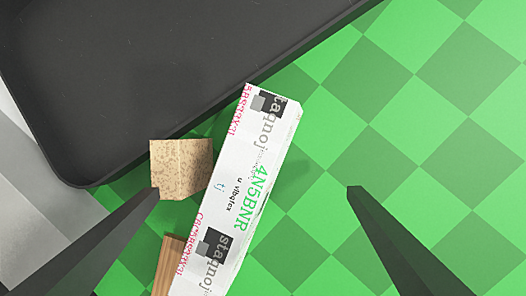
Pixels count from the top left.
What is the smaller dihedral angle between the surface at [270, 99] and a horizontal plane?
roughly 0°
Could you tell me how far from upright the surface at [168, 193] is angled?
roughly 90°
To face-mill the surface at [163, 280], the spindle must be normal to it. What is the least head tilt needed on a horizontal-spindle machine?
roughly 90°
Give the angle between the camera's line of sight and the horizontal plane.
roughly 79°
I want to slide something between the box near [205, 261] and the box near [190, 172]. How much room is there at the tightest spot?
roughly 15 millimeters
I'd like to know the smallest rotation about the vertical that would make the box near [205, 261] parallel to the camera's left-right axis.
roughly 68°
